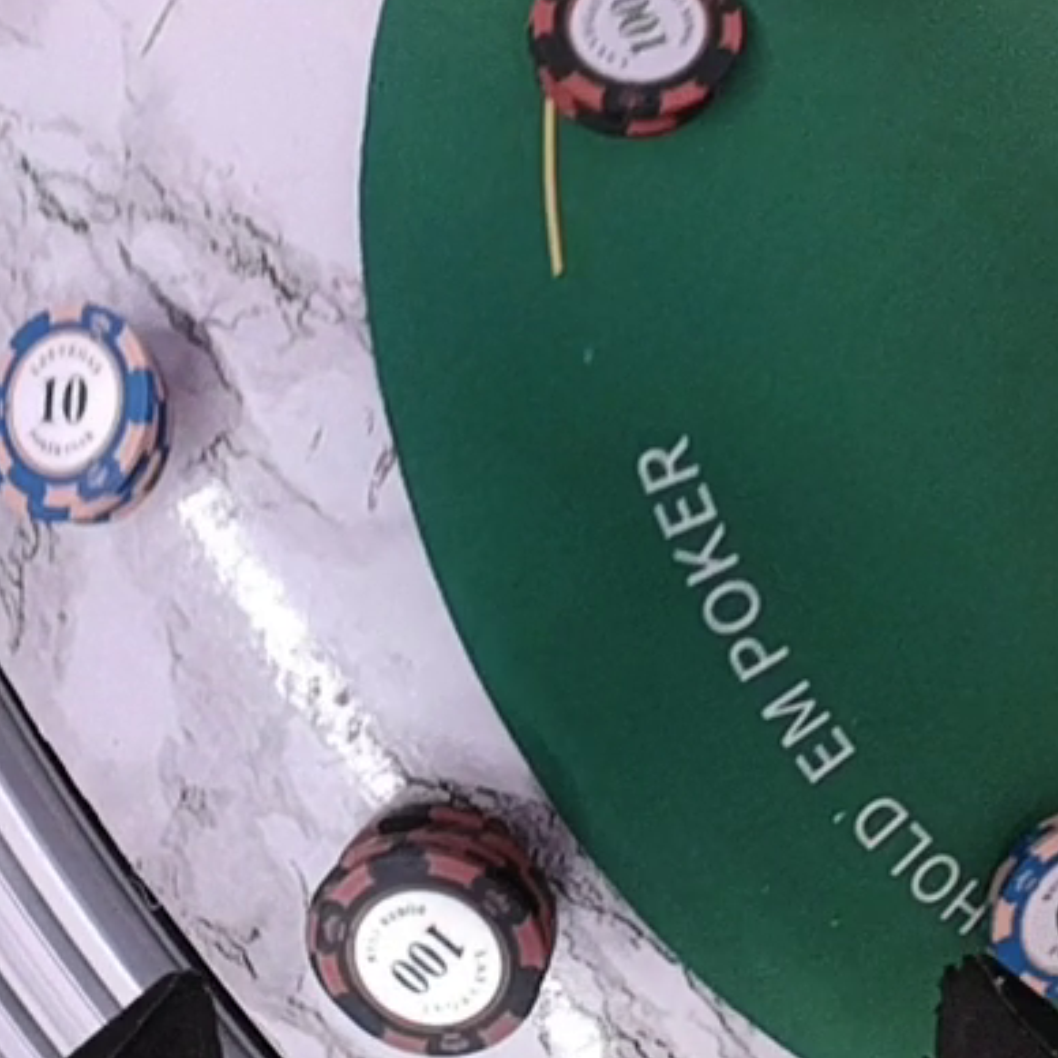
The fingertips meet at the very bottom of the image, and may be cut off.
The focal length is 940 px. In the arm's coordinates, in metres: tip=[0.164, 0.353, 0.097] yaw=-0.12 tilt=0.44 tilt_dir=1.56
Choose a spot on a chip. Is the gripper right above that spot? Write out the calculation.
Chip: at (639, 23)
Spot straight below the gripper: (600, 815)
Error right in the image ~ 0.010 m
Error up in the image ~ 0.151 m
Image right, in the arm's axes = (cos(yaw), sin(yaw)) = (cos(-0.12), sin(-0.12)) = (0.993, -0.120)
Image up, in the arm's axes = (-sin(yaw), cos(yaw)) = (0.120, 0.993)
Move = error right * image right + error up * image up = 0.010 * (0.993, -0.120) + 0.151 * (0.120, 0.993) = (0.028, 0.149) m
New position = tip + move = (0.164, 0.353) + (0.028, 0.149) = (0.192, 0.502) m
Length of the move = sqrt(0.028**2 + 0.149**2) = 0.152 m
Lined up (within 0.02 m)? 0.152 >= 0.02, so no
